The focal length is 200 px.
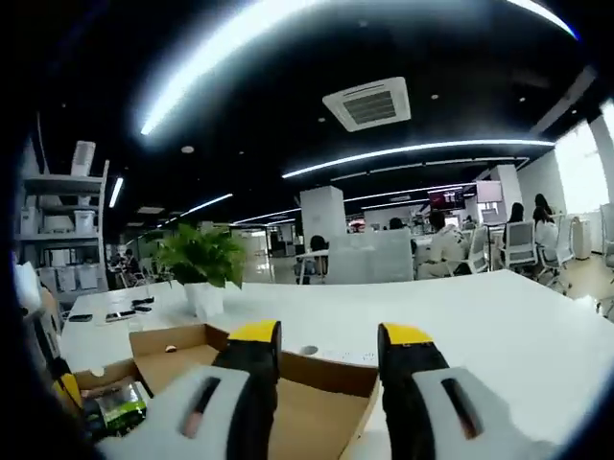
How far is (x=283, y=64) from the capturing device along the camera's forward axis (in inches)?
55.46

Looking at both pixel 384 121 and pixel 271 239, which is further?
pixel 271 239

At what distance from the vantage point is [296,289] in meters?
0.95

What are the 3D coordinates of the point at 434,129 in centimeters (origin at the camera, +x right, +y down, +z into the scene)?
(179.7, -169.8, 260.8)

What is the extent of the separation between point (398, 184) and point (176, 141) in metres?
4.96

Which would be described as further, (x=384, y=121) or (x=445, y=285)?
(x=384, y=121)

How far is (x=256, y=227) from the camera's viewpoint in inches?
193.22

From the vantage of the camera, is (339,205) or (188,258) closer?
(188,258)

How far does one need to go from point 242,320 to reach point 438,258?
223.8 cm

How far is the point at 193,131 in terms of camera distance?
2.13 m

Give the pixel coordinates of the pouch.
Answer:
[116,402]

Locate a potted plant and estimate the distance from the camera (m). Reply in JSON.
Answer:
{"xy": [201, 264], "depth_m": 0.568}

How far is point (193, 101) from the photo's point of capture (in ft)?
5.17

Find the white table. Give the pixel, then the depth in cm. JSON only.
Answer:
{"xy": [481, 321], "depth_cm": 32.9}

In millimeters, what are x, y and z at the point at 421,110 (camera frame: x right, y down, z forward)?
(1349, -1700, 2158)

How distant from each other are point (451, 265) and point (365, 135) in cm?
227.6

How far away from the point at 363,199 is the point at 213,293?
486.1cm

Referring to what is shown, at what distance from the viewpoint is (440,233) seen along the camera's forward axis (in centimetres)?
216.4

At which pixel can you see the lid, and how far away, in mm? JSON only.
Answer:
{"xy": [316, 407], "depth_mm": 148}

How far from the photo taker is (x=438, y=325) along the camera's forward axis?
384 millimetres

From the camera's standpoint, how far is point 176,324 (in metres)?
0.49
